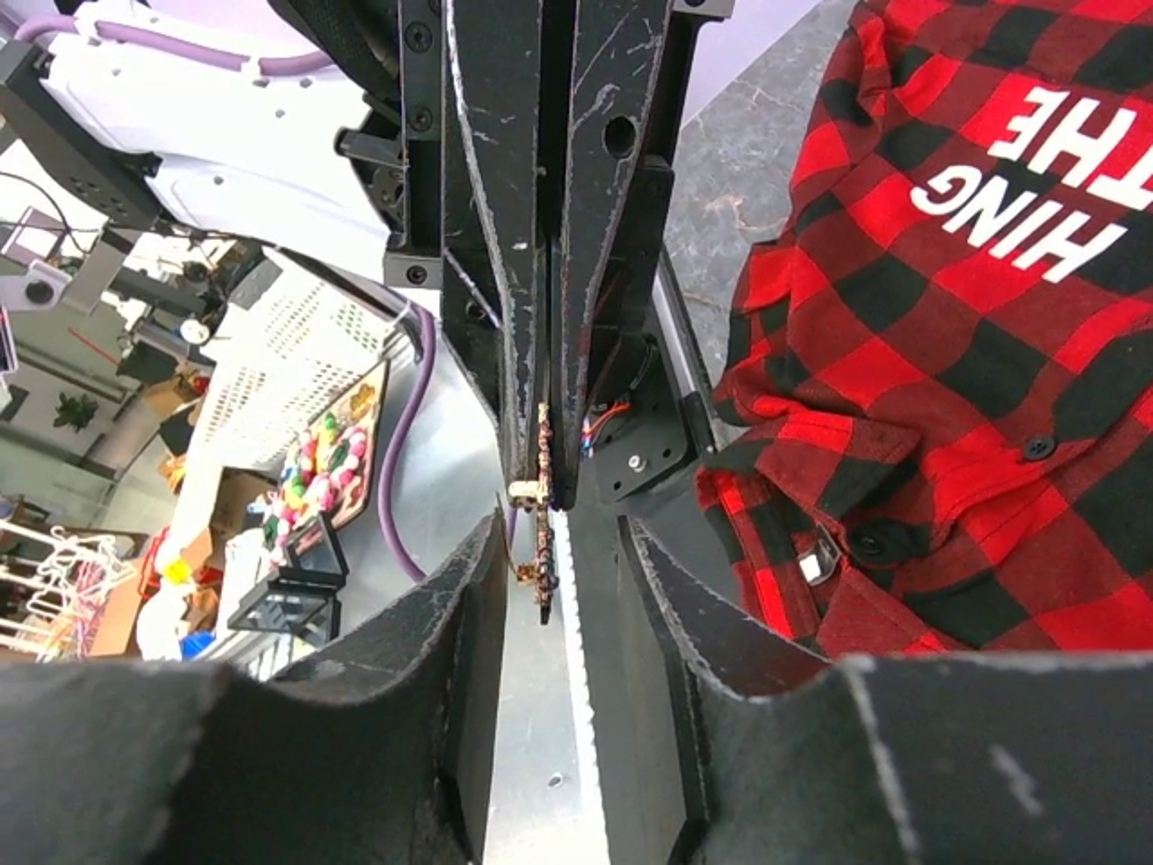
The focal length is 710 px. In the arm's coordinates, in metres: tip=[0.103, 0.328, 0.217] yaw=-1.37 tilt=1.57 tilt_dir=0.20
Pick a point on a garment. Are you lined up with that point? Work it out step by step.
Garment: at (939, 370)
Where the gripper would land if it went straight down: (564, 533)
Gap right in the image ≈ 0.061 m
Gap up in the image ≈ 0.149 m
Image right, in the arm's axes = (cos(yaw), sin(yaw)) = (cos(-1.37), sin(-1.37)) = (0.199, -0.980)
Image up, in the arm's axes = (-sin(yaw), cos(yaw)) = (0.980, 0.199)
Move = gap right · image right + gap up · image up = 0.061 · (0.199, -0.980) + 0.149 · (0.980, 0.199) = (0.158, -0.030) m
New position = tip + move = (0.103, 0.328) + (0.158, -0.030) = (0.261, 0.298) m
Distance to move = √(0.158² + (-0.030)²) = 0.161 m
Lined up (within 0.02 m)? 0.161 ≥ 0.02, so no
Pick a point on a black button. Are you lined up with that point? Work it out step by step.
Black button: at (1038, 449)
Where the gripper would land if it went straight down: (564, 533)
Gap right in the image ≈ 0.080 m
Gap up in the image ≈ 0.094 m
Image right, in the arm's axes = (cos(yaw), sin(yaw)) = (cos(-1.37), sin(-1.37)) = (0.199, -0.980)
Image up, in the arm's axes = (-sin(yaw), cos(yaw)) = (0.980, 0.199)
Move = gap right · image right + gap up · image up = 0.080 · (0.199, -0.980) + 0.094 · (0.980, 0.199) = (0.108, -0.060) m
New position = tip + move = (0.103, 0.328) + (0.108, -0.060) = (0.211, 0.268) m
Distance to move = √(0.108² + (-0.060)²) = 0.124 m
Lined up (within 0.02 m)? 0.124 ≥ 0.02, so no
